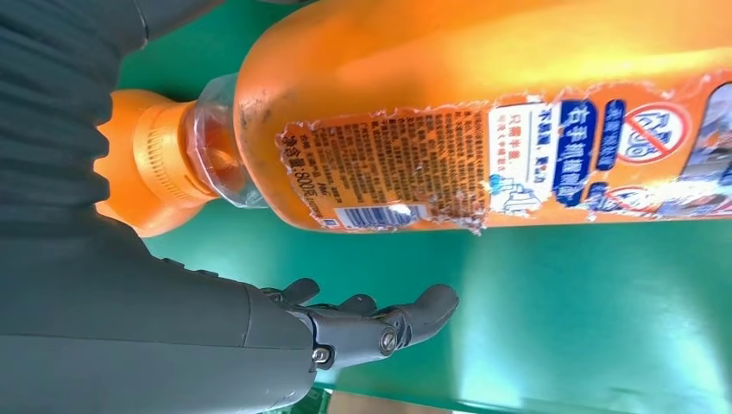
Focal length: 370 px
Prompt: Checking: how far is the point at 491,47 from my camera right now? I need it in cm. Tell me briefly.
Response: Around 9.7 centimeters.

